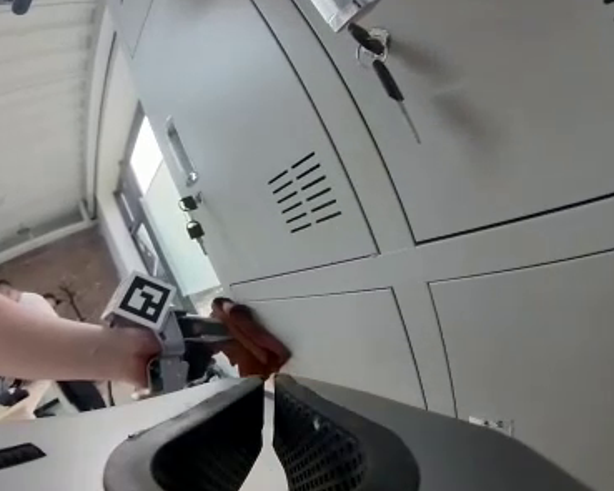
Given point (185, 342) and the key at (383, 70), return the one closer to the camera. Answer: The key at (383, 70).
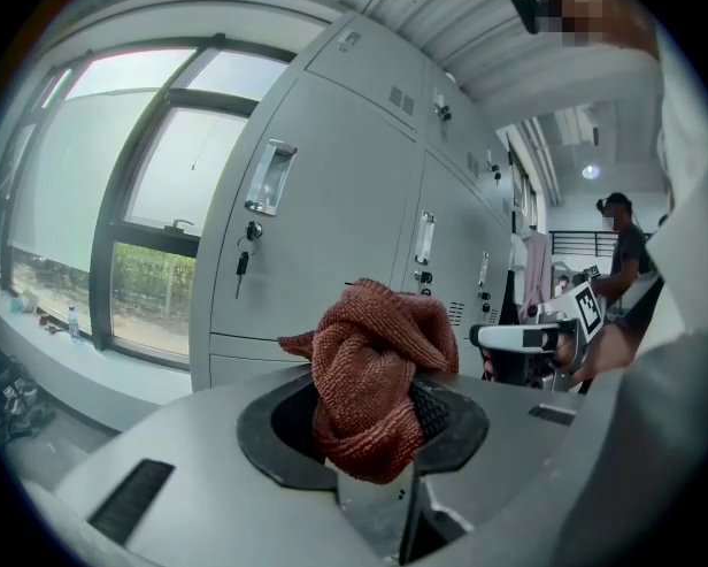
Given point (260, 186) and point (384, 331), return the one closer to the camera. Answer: Point (384, 331).
